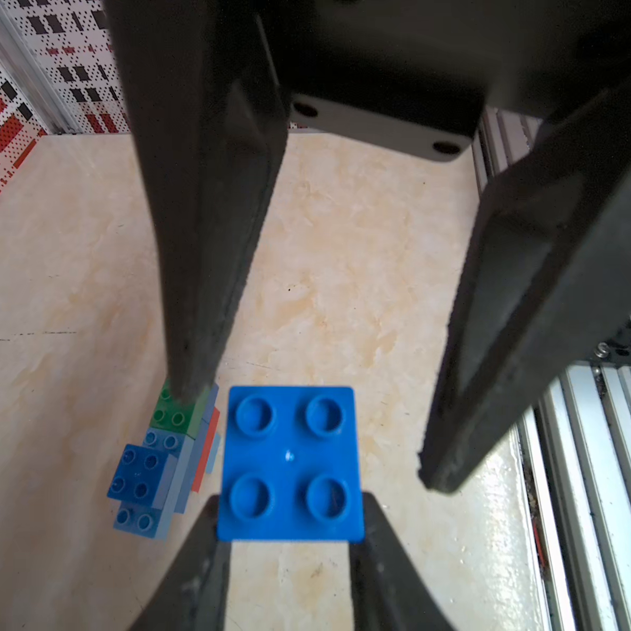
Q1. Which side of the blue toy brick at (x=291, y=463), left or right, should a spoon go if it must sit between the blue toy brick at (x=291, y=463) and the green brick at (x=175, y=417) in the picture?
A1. left

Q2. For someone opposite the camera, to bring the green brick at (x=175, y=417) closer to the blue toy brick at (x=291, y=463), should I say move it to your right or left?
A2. left

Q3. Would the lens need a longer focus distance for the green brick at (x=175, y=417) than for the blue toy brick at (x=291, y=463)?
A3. yes

